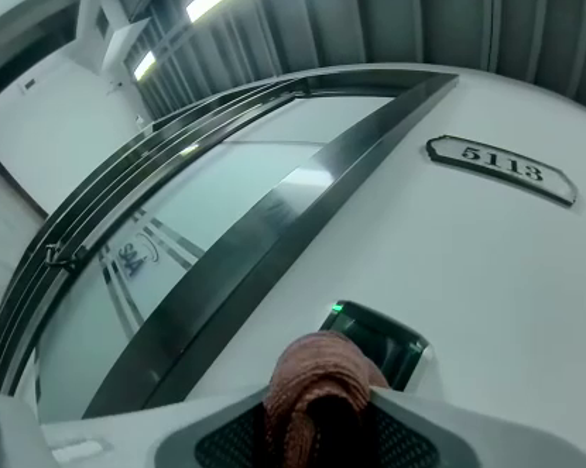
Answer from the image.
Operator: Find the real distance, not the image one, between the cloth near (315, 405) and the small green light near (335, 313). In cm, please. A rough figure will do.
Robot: 9
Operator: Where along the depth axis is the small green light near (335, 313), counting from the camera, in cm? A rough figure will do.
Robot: 15
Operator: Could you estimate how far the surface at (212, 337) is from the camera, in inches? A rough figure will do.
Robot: 7
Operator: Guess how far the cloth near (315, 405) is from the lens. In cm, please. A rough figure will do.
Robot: 6
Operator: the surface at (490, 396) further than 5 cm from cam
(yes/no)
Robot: Yes.
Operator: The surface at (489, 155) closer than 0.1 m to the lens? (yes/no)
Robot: No.
